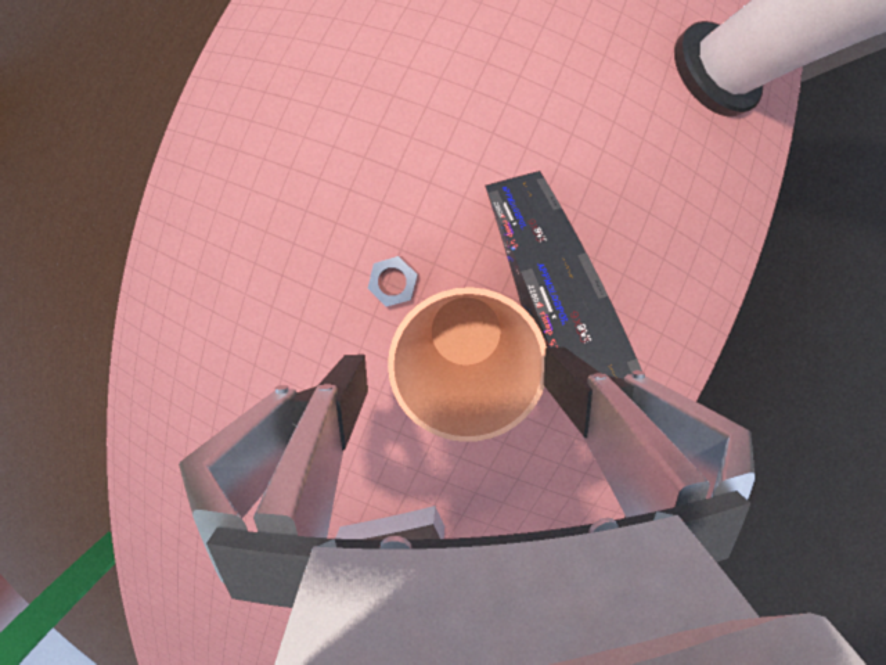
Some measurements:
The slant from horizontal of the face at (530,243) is 40 deg.
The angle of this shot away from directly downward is 11 deg.
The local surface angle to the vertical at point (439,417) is 7 deg.
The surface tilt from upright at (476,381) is 7 deg.
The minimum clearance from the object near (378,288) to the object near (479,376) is 16 millimeters.
